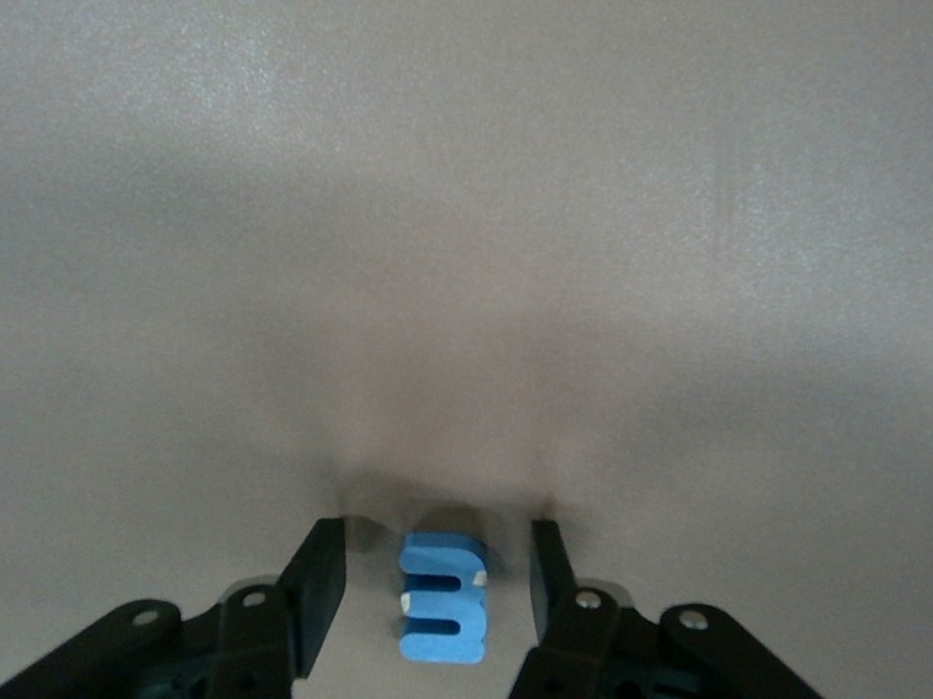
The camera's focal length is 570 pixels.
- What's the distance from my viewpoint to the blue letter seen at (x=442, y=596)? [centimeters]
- Approximately 15.3 centimeters.
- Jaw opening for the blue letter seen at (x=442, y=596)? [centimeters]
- Somewhere near 2.3 centimeters.
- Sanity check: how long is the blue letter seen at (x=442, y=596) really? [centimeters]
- close to 3.8 centimeters
